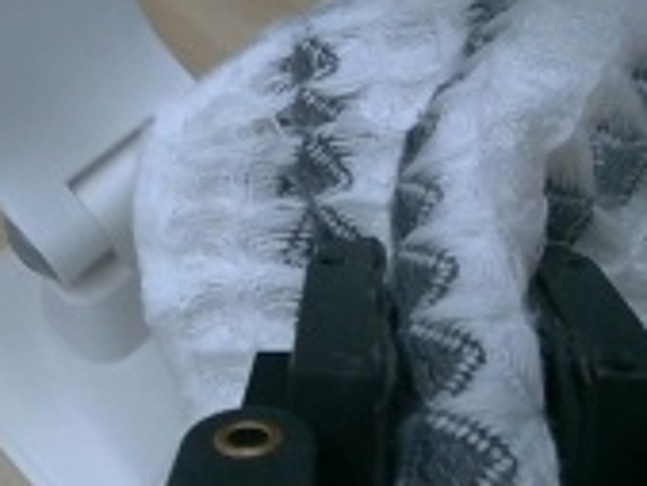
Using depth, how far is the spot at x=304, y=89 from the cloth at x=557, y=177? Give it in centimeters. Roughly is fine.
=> 4 centimeters
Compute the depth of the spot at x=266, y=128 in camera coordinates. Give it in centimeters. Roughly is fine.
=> 11 centimeters
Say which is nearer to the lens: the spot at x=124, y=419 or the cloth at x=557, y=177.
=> the cloth at x=557, y=177
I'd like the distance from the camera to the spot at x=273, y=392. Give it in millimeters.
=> 85 millimeters
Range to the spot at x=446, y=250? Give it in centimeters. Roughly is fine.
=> 8 centimeters
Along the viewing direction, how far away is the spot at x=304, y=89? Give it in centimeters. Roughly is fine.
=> 11 centimeters
